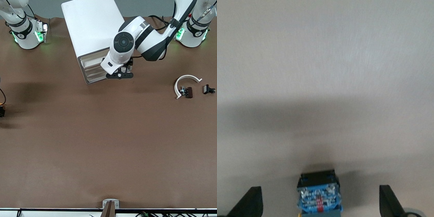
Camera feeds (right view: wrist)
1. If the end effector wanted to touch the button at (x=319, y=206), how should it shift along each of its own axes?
The button at (x=319, y=206) is 0.1 centimetres to the left, 1.0 centimetres down and 1.0 centimetres back.
